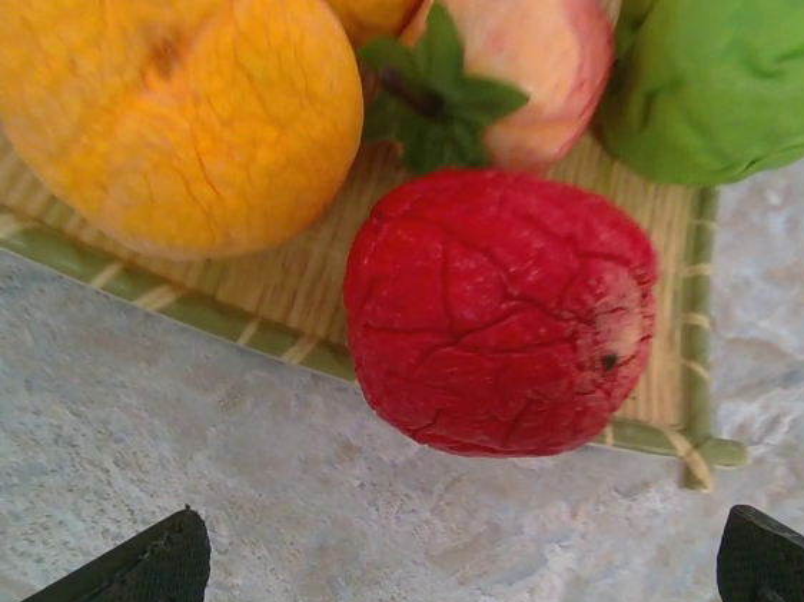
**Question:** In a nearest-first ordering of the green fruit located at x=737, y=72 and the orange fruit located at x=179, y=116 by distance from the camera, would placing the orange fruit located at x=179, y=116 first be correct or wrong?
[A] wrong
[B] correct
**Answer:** B

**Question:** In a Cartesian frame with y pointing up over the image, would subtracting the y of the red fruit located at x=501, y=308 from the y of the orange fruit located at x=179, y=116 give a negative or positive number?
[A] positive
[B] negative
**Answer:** A

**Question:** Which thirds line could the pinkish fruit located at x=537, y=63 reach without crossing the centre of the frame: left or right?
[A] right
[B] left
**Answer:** A

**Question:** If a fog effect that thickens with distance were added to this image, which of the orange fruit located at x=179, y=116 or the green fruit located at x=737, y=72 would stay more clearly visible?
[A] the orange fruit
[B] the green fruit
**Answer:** A

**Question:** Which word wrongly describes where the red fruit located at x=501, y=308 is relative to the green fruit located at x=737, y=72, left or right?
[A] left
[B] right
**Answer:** B

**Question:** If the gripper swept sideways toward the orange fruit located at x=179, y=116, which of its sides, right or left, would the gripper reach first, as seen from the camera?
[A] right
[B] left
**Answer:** A

